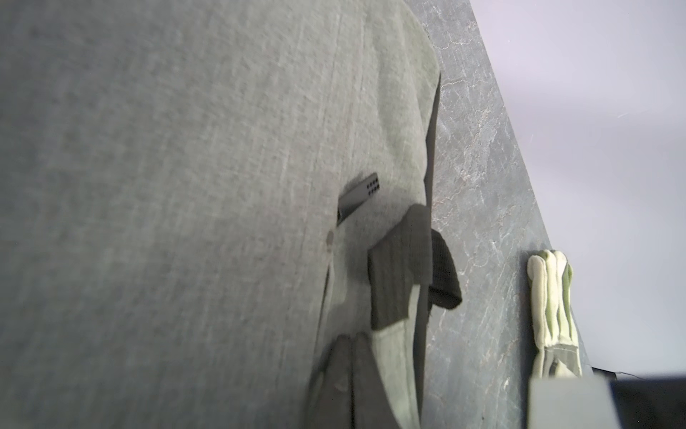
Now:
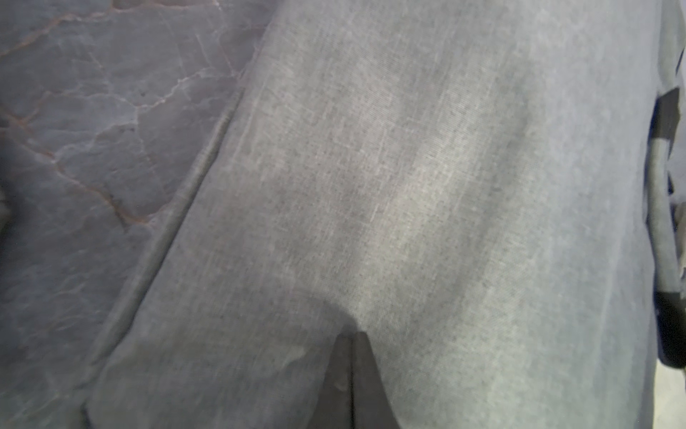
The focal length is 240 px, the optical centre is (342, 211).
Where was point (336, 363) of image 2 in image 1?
moved
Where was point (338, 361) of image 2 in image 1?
moved
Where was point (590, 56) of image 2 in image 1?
out of view
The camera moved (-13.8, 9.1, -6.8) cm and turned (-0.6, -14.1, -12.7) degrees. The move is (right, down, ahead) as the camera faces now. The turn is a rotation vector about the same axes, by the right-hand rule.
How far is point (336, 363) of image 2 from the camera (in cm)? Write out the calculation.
Same point in image 1: it moved, so can't triangulate
Depth by eye ≈ 7.6 cm
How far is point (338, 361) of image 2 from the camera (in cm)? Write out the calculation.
Same point in image 1: it moved, so can't triangulate
Depth by eye ≈ 7.7 cm
